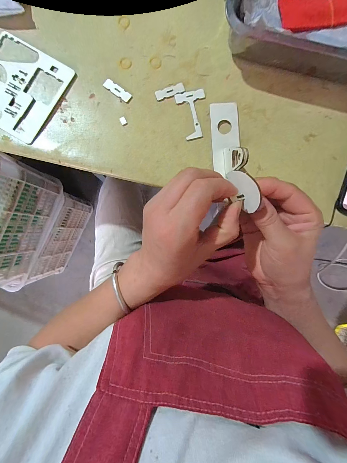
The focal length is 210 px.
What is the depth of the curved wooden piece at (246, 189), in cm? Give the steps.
Edge pixels: (234, 170), (255, 211)
True span ≈ 4.5 cm
Span in the image = √((255 − 234)² + (211 − 170)²) = 46 px
Distance = focal length × true span ÷ span in the image = 210 × 4.5 ÷ 46 = 20.5 cm
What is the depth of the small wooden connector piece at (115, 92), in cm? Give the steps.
Edge pixels: (104, 81), (130, 100)
True span ≈ 5.3 cm
Span in the image = √((130 − 104)² + (100 − 81)²) = 32 px
Distance = focal length × true span ÷ span in the image = 210 × 5.3 ÷ 32 = 34.8 cm
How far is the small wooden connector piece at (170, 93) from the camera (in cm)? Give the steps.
Edge pixels: (155, 97), (184, 86)
True span ≈ 5.1 cm
Span in the image = √((184 − 155)² + (97 − 86)²) = 31 px
Distance = focal length × true span ÷ span in the image = 210 × 5.1 ÷ 31 = 34.5 cm
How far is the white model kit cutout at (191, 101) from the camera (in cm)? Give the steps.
Edge pixels: (187, 91), (200, 138)
True span ≈ 8.0 cm
Span in the image = √((200 − 187)² + (138 − 91)²) = 49 px
Distance = focal length × true span ÷ span in the image = 210 × 8.0 ÷ 49 = 34.3 cm
